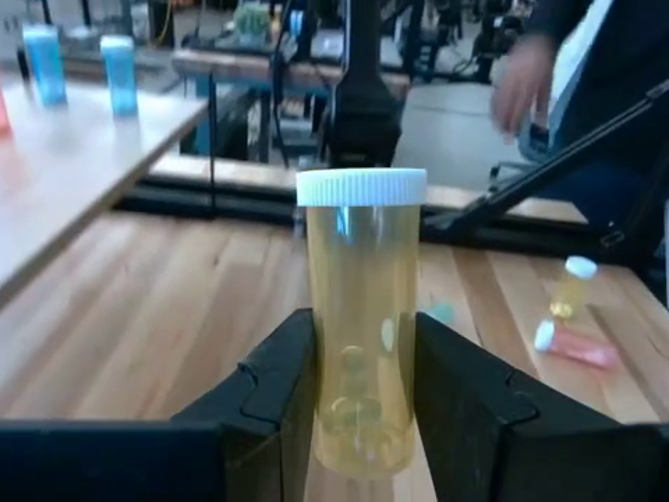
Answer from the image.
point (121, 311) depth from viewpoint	15.5 in
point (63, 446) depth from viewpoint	1.3 in
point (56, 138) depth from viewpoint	13.5 in
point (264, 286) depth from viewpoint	17.6 in
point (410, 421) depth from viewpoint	3.9 in
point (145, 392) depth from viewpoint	12.8 in
